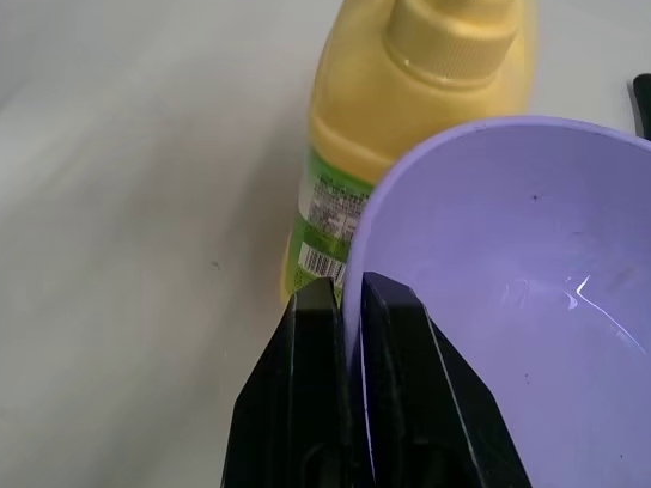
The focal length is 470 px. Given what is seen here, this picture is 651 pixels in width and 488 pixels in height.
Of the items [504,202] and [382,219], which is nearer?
[382,219]

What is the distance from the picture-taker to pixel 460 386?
6.5 centimetres

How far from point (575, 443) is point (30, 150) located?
0.904 ft

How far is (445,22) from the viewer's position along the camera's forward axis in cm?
10.2

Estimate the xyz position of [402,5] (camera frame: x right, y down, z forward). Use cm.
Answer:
(1.7, -5.3, 10.5)

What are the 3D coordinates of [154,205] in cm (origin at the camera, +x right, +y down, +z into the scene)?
(-8.8, -2.0, 24.4)

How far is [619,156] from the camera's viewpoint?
122mm

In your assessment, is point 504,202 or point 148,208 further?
point 148,208

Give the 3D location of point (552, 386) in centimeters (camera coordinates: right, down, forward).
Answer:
(6.4, 4.0, 13.2)

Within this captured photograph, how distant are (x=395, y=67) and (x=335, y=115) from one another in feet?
0.070

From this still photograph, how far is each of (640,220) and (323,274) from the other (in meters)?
0.104

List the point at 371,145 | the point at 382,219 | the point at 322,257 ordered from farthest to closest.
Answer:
the point at 322,257, the point at 371,145, the point at 382,219

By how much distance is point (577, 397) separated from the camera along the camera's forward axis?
131 millimetres

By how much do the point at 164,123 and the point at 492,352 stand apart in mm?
221

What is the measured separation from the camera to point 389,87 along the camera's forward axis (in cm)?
11.6

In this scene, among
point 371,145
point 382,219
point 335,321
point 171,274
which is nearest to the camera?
point 335,321

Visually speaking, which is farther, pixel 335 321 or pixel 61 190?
pixel 61 190

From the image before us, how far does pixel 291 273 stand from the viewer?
193mm

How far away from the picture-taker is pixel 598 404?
131 mm

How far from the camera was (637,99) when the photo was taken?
393 mm

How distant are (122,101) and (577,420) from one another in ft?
0.901

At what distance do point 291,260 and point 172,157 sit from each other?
4.44 inches

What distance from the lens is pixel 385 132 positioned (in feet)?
0.406
